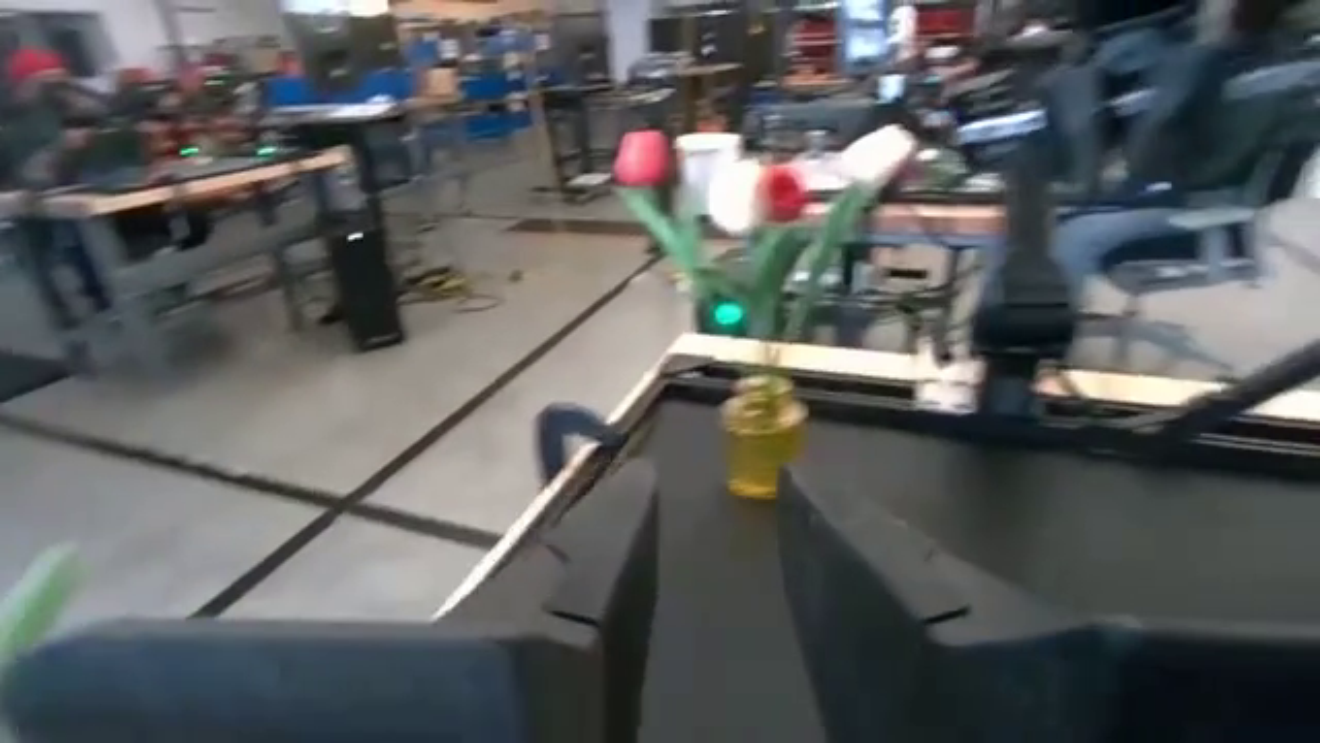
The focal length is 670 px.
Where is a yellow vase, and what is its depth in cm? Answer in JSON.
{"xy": [764, 411], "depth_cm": 57.7}
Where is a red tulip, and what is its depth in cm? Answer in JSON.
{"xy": [644, 157], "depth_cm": 54.2}
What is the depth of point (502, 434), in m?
2.45
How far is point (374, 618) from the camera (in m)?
1.66
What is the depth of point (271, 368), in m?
3.09
